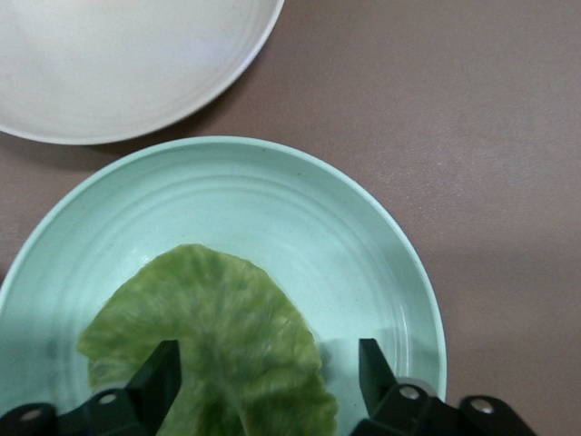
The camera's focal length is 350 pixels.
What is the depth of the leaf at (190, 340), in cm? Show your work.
True span ≈ 10.5 cm
Edges: (79, 340), (313, 340)
Apparent span = 313 - 79 = 234 px
Distance from the camera = focal length × true span / apparent span = 350 × 10.5 / 234 = 15.7 cm
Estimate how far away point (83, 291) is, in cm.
16.5
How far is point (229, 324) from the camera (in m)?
0.158
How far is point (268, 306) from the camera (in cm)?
16.1
